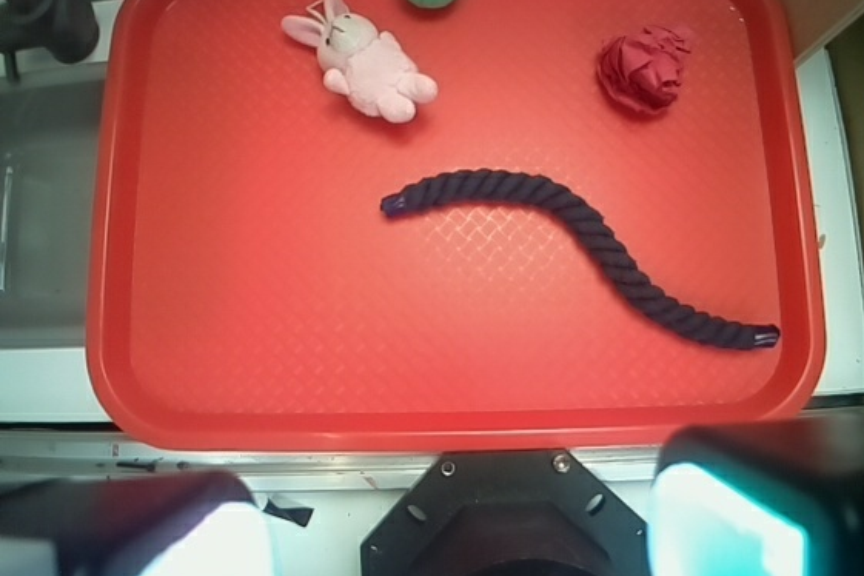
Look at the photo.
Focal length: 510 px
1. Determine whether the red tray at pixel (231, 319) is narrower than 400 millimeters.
yes
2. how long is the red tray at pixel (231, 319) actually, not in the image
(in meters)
0.407 meters
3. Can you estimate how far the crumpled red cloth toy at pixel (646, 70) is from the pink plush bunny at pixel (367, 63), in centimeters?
14.6 centimeters
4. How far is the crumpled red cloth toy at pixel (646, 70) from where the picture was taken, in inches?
10.2 inches
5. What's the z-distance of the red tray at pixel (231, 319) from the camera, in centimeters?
28.2 centimeters
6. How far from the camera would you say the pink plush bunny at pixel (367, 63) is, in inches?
10.4 inches
